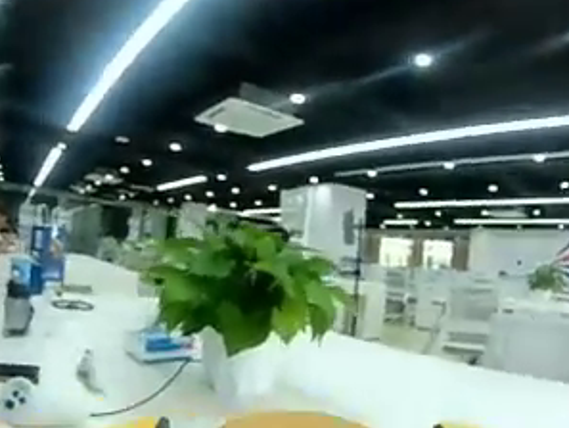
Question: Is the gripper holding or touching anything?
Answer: No, it doesn't appear to be holding or touching anything.

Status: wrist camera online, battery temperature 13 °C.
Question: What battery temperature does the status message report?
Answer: The reported battery temperature is 13 °C.

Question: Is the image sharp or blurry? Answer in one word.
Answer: Blurry

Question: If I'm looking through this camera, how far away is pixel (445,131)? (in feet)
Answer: Roughly 13.2 ft from the viewpoint.

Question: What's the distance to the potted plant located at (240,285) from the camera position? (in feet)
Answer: Roughly 2.1 ft from the viewpoint.

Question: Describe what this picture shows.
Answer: A leafy green plant in a white pot stands on a cluttered white desk in a large office with a dark ceiling and bright strip lights.

